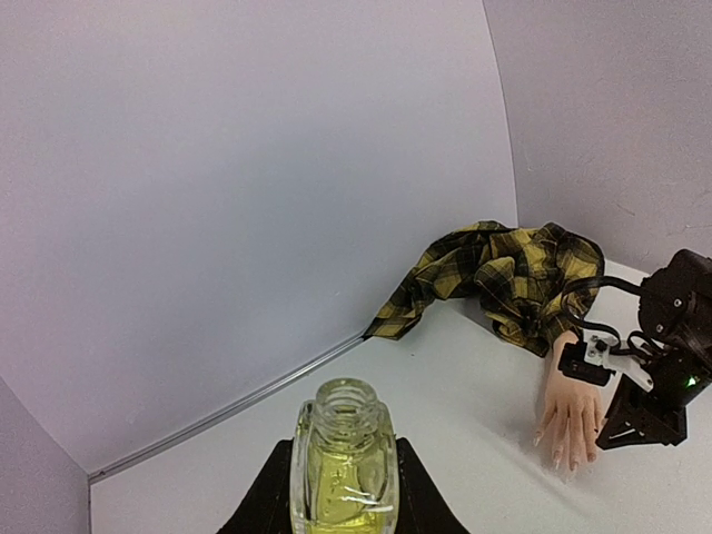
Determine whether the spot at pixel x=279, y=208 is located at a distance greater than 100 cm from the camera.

no

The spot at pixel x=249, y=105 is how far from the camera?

The camera is 53.4 cm from the spot at pixel x=249, y=105.

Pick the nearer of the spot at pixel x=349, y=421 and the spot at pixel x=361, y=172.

It's the spot at pixel x=349, y=421.

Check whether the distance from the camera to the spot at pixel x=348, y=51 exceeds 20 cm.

yes

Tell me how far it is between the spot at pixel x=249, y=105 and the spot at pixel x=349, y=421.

~54.8 cm

